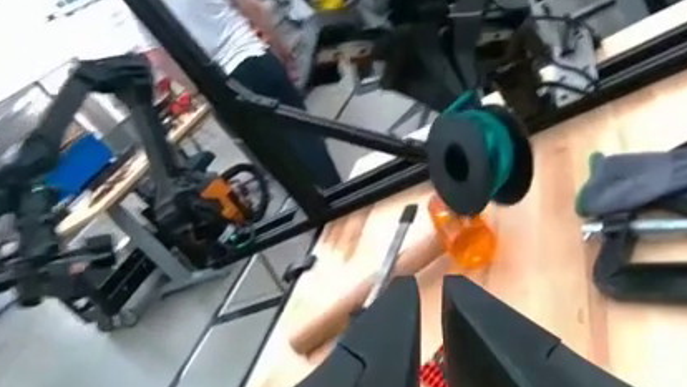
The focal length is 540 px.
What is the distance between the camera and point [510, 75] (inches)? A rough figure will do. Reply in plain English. The range from the camera to point [510, 75] is 26in.
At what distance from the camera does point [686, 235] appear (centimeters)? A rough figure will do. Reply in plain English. Point [686, 235] appears at a camera distance of 40cm.
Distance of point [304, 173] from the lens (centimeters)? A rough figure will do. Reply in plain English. Along the camera's viewing axis, point [304, 173] is 85cm out.
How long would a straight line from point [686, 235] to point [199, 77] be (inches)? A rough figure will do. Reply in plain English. Measured point to point, point [686, 235] and point [199, 77] are 25in apart.
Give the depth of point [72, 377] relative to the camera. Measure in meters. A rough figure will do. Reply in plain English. Relative to the camera, point [72, 377] sits at a depth of 3.68m.
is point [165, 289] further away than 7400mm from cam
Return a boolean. False
